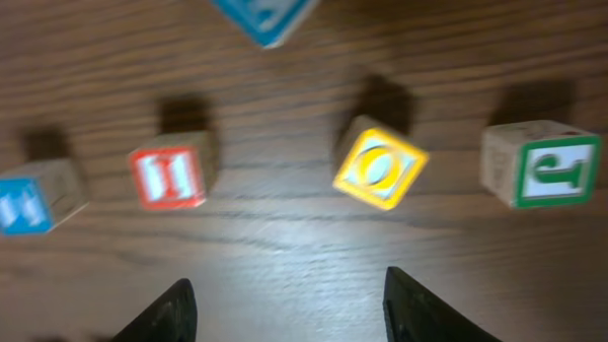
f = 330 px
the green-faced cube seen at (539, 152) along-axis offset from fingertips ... 2.1 in.
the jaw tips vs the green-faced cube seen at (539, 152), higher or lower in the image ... Lower.
